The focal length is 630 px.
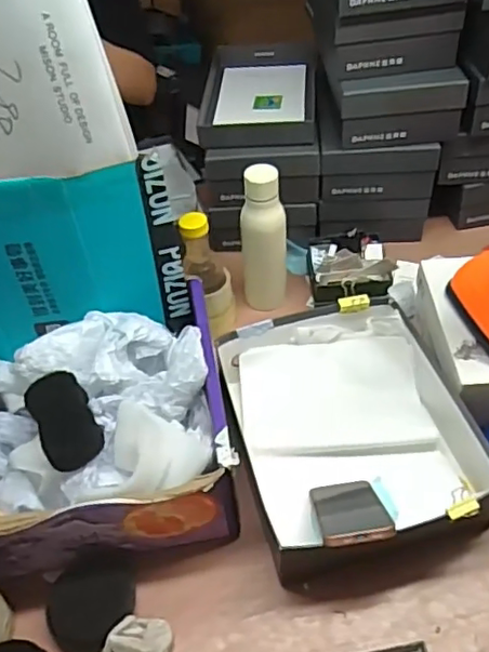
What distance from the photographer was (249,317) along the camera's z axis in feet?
3.279

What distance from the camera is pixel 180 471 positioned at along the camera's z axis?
67.0cm

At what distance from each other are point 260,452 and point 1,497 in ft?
1.018

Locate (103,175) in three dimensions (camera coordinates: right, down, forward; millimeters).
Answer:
(-158, -168, 695)

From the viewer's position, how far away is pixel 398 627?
2.185 feet

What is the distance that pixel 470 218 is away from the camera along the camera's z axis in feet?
3.520

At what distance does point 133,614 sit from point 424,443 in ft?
1.292

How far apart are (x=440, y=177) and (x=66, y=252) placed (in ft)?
2.004

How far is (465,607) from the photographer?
672 mm

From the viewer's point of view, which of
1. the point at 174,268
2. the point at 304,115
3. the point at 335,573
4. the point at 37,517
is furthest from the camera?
the point at 304,115

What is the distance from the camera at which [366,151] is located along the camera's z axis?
95.1 centimetres

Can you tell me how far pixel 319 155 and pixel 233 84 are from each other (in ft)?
0.849

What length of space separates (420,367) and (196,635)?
0.417 meters

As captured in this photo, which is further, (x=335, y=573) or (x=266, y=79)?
(x=266, y=79)

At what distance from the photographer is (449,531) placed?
0.719 m

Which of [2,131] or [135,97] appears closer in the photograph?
[2,131]

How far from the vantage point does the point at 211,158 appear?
3.197 feet

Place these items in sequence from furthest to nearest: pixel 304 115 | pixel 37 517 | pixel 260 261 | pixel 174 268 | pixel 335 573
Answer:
1. pixel 304 115
2. pixel 260 261
3. pixel 174 268
4. pixel 335 573
5. pixel 37 517

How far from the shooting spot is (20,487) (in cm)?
68.9

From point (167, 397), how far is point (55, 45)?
39.0 cm

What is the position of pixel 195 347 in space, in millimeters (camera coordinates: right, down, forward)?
(-57, 25, 729)

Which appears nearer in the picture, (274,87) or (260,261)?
(260,261)

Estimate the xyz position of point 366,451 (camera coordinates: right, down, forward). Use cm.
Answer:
(15.2, 15.7, 79.5)
